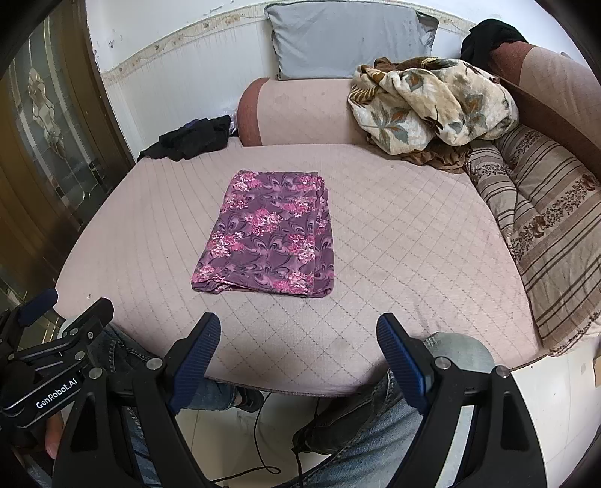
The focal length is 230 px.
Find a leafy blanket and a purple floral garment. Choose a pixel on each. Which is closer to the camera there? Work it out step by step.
Leafy blanket: at (416, 102), depth ≈ 45.9 cm
Purple floral garment: at (270, 241), depth ≈ 39.6 cm
Depths: 39.6 < 45.9
Closer to the camera: purple floral garment
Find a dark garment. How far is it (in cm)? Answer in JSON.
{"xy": [199, 136], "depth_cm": 68.7}
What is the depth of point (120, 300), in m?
0.358
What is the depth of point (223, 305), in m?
0.351
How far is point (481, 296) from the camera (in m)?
0.315
